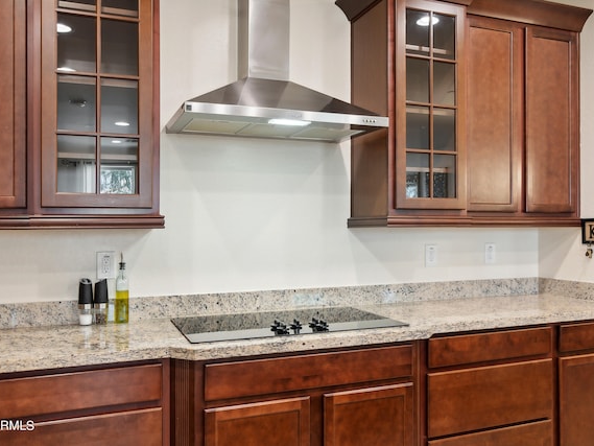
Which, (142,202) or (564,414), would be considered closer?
(142,202)

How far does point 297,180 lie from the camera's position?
2.66m

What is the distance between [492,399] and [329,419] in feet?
2.67

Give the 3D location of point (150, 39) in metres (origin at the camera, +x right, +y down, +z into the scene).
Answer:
(-0.58, -0.73, 2.08)

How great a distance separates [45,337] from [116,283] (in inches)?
14.8

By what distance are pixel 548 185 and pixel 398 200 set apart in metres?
1.02

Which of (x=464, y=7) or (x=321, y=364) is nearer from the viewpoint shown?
(x=321, y=364)

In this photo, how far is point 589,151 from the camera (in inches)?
116

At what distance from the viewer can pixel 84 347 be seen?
1.82 meters

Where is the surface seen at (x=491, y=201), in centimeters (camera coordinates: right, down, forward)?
(102, -12, 275)

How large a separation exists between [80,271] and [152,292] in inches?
12.9

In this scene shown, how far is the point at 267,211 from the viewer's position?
261 centimetres

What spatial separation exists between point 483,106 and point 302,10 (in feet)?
3.47

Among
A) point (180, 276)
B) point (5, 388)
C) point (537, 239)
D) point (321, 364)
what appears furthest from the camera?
point (537, 239)

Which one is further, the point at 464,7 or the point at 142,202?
the point at 464,7

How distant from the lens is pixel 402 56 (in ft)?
8.12

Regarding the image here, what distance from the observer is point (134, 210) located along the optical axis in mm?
2070

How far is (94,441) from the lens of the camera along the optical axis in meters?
1.76

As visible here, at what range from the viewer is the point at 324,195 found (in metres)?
2.72

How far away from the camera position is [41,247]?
224 centimetres

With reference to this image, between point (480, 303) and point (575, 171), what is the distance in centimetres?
96

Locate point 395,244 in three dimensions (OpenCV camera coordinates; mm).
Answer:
(538, 120, 2865)

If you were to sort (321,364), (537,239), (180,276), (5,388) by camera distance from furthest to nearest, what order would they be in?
1. (537,239)
2. (180,276)
3. (321,364)
4. (5,388)
